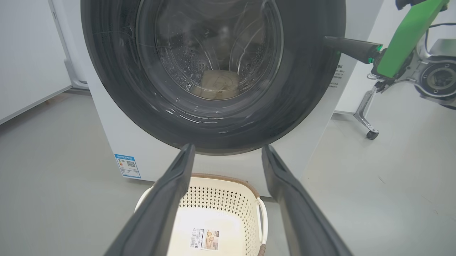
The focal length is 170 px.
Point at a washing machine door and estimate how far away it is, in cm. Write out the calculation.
Pixel: (302, 89)
Endpoints: (99, 77), (332, 77)
Size in pixels = 332 - 99 = 233 px
Actual size ≈ 44.6 cm
Distance = focal length · actual size / size in pixels = 170 · 44.6 / 233 = 32.5 cm
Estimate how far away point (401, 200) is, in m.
0.646
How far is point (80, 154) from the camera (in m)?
0.713
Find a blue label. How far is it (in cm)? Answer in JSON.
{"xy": [127, 165], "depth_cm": 56.9}
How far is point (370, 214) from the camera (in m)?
0.588
